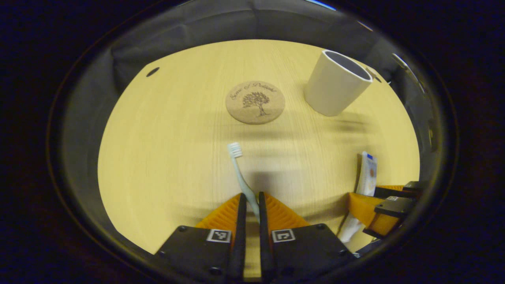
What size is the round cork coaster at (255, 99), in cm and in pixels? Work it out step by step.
Actual size ≈ 9.3 cm
Opposite edges: (225, 102), (285, 102)
Apparent size = 285 - 225 = 60 px
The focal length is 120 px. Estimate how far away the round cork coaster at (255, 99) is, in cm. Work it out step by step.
Distance = focal length * actual size / apparent size = 120 * 9.3 / 60 = 18.6 cm
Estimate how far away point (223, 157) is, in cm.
16.0
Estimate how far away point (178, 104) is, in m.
0.19
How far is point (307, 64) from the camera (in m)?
0.23
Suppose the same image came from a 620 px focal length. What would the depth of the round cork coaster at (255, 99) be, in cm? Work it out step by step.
Distance = focal length * actual size / apparent size = 620 * 9.3 / 60 = 96.1 cm
